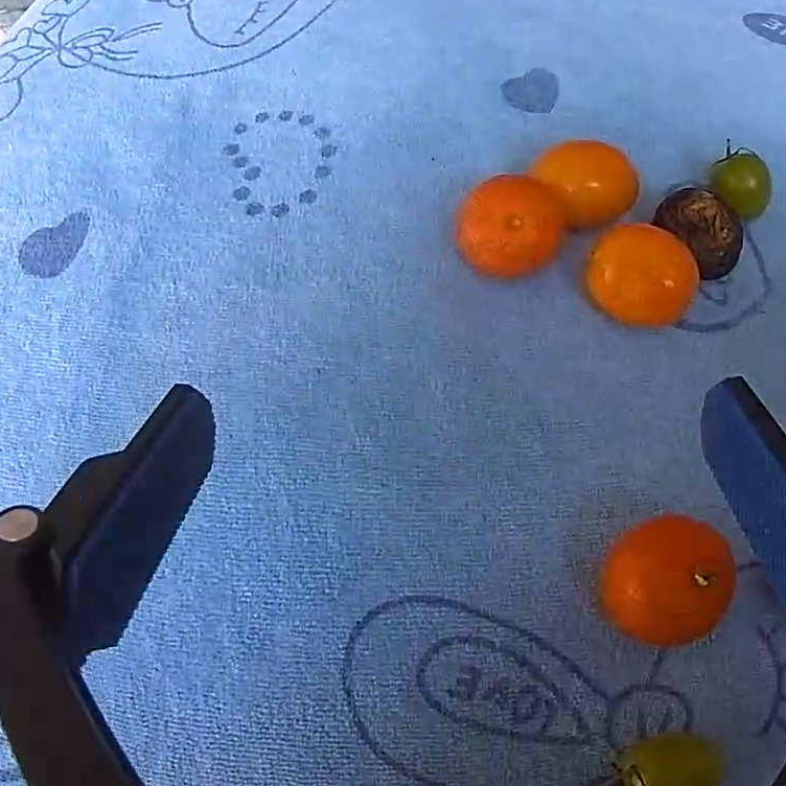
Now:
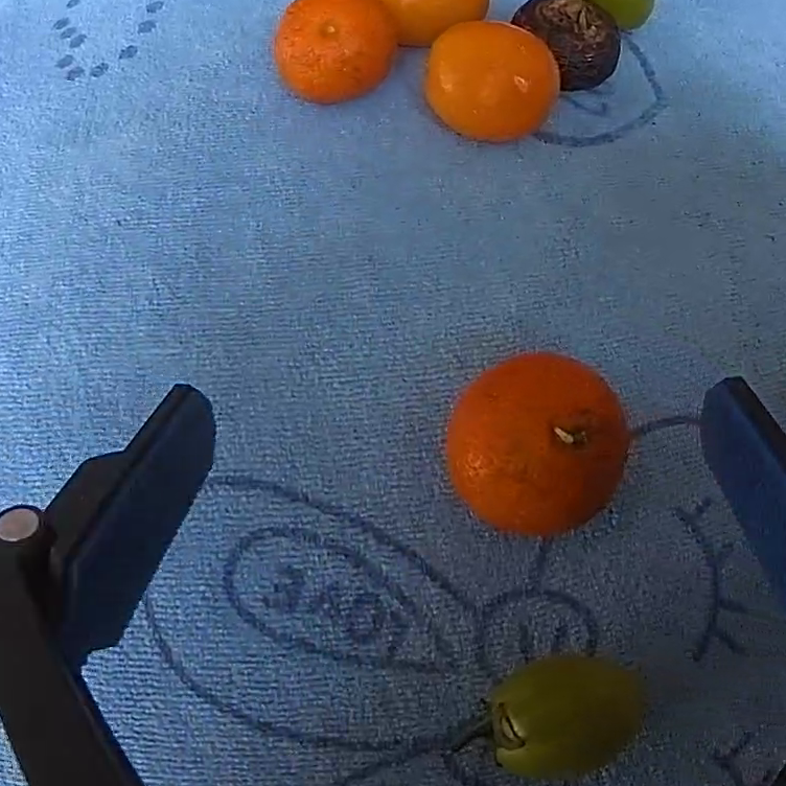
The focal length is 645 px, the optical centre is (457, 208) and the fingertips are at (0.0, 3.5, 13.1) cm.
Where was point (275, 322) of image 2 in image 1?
[463, 472]
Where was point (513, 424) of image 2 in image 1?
[649, 567]
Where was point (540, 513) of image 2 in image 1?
[660, 630]
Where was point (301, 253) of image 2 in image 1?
[484, 415]
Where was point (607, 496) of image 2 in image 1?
[712, 622]
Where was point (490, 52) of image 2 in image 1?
[647, 256]
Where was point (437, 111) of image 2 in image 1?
[595, 296]
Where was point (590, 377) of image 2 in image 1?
[712, 535]
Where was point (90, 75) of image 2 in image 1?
[271, 214]
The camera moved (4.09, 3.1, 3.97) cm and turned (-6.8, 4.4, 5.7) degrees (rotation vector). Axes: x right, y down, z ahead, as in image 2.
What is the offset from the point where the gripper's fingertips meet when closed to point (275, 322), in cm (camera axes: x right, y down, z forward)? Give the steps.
In image 1: (463, 472)
Lens distortion: large, but it has little effect on this depth
Corrected for the turn = (463, 472) rotated by (6.8, -4.4, -5.7) degrees = (436, 387)
Shift in x = 436 - 275 = 161 px
Pixels from centre = 436 - 457 = -21 px
Depth = (focal length × move right - pixels from centre × move ahead) / shift = (645 × 4.09 - (-21) × 3.97) / 161 = (2638.05 - (-83.37)) / 161 = 2721.42 / 161 = 16.9 cm
Right of the camera ≈ -5.0 cm
Down from the camera ≈ 3.1 cm
Offset = (right, down, depth) - fingertips = (-5.0, 3.1, 16.9) - (0.0, 3.5, 13.1) = (-5.0, -0.4, 3.8) cm
Would the fingertips close on that exact spot? no
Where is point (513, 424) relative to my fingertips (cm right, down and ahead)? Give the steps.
In image 1: (649, 567)
Lens distortion: too large to triangulate
Depth by eye ≈ 11.9 cm
Right of the camera ≈ 1.1 cm
Down from the camera ≈ 4.2 cm
Offset = (right, down, depth) - fingertips = (1.1, 4.2, 11.9) - (0.0, 3.5, 13.1) = (1.1, 0.7, -1.2) cm
Would the fingertips close on that exact spot? yes
